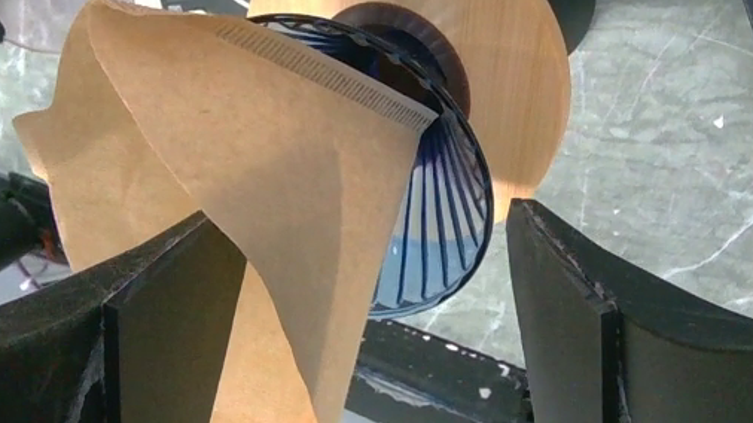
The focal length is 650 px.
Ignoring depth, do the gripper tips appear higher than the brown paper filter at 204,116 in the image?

no

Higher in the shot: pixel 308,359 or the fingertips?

the fingertips

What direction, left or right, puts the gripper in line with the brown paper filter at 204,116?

left

